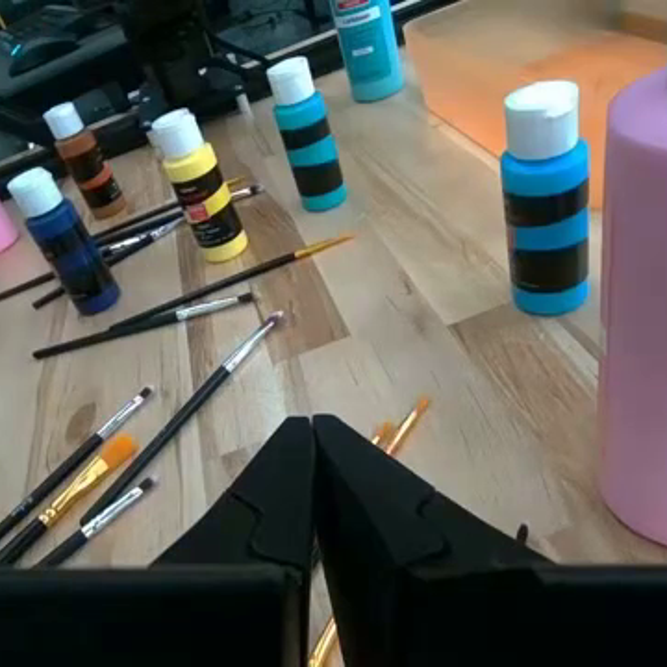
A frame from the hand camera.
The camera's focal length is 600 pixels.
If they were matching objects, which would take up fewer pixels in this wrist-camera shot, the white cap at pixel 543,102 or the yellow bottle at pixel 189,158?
the yellow bottle
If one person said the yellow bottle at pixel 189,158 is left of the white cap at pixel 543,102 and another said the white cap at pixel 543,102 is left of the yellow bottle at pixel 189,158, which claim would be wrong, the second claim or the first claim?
the second claim
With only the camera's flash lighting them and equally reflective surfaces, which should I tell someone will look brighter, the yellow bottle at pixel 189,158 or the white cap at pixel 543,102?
the white cap
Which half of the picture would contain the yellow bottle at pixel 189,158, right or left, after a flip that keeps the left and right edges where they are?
left
